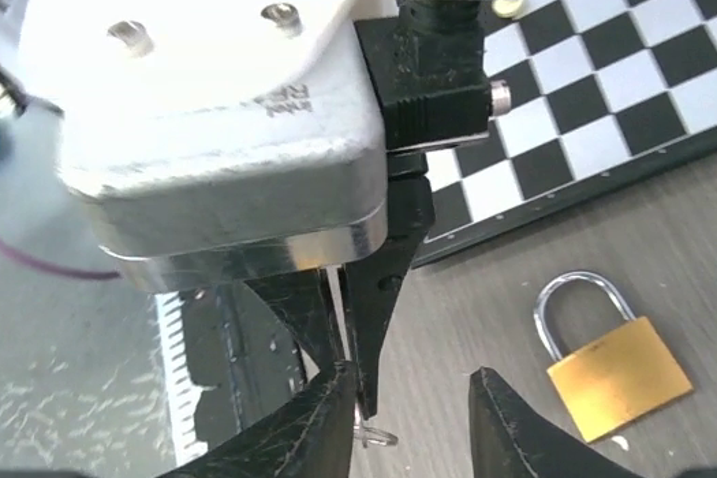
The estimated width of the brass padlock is six centimetres.
